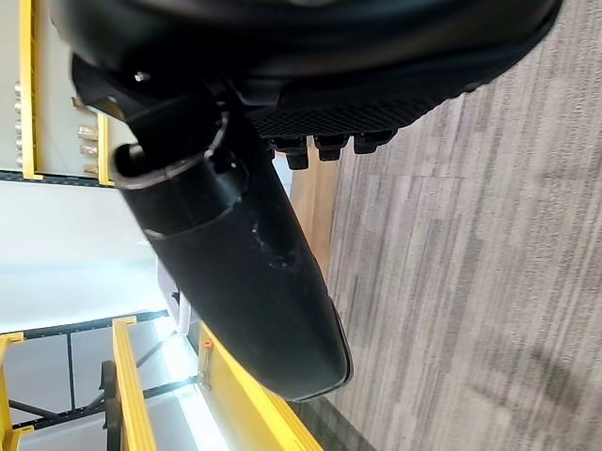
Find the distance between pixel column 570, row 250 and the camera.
It's roughly 46.8 cm from the lens.
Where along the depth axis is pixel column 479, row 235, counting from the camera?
Depth: 58.3 cm.
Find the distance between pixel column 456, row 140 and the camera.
Looks like 62.1 cm.
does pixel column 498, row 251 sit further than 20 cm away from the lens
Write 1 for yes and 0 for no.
1
